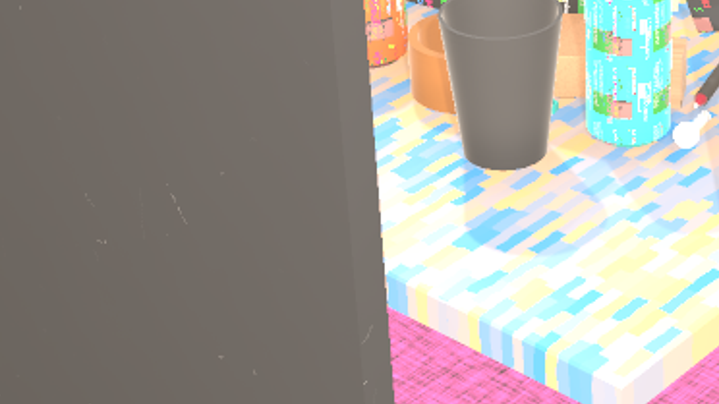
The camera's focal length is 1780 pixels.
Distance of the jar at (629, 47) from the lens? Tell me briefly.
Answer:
1.28 m.
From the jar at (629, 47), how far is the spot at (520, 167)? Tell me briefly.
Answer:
It comes to 0.12 m.
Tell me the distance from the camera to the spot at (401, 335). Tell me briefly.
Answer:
It's roughly 2.35 m from the lens.
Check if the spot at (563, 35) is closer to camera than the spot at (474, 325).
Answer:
no
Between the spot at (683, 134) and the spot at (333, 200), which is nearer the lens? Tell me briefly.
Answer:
The spot at (333, 200) is nearer the lens.
